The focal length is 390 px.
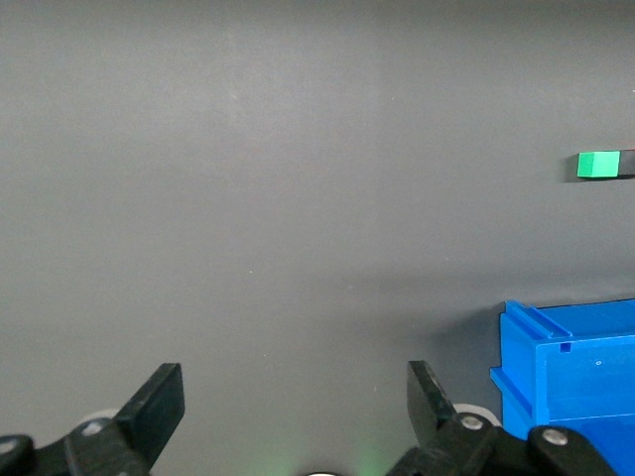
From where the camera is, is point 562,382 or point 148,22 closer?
point 148,22

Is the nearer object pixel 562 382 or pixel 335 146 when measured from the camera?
pixel 335 146

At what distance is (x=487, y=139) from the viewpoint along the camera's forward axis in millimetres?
566

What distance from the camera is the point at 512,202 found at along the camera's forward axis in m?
0.581

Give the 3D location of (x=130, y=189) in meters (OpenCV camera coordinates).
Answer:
(-0.296, -0.082, 0.595)

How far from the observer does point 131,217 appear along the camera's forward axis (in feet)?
1.979

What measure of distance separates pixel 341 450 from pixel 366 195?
446 mm

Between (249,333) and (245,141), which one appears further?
(249,333)

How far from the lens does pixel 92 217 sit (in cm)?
60.5

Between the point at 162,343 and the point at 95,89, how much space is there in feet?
1.347

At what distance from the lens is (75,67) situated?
0.563m

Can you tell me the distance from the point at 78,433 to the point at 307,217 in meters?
0.504

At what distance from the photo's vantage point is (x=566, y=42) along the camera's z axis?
1.762ft

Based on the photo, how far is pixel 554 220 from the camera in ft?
1.918

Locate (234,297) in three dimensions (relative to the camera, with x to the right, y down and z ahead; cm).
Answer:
(-13.9, 8.9, 62.3)

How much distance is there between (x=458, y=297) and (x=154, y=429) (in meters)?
0.560

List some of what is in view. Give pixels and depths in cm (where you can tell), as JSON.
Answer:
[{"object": "green cube", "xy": [597, 165], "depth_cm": 52.6}, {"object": "black cube", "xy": [627, 163]}]

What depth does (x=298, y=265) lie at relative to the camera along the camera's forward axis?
61.0cm
